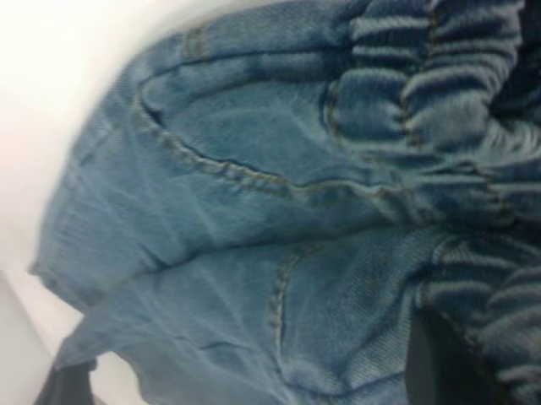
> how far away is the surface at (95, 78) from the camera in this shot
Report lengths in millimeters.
220 mm
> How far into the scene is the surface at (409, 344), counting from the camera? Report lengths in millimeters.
125 mm
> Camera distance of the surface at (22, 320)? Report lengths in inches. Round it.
30 in
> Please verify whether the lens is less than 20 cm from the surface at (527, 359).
yes
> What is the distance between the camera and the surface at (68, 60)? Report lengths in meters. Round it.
0.22 m
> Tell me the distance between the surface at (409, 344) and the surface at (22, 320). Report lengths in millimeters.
773 mm
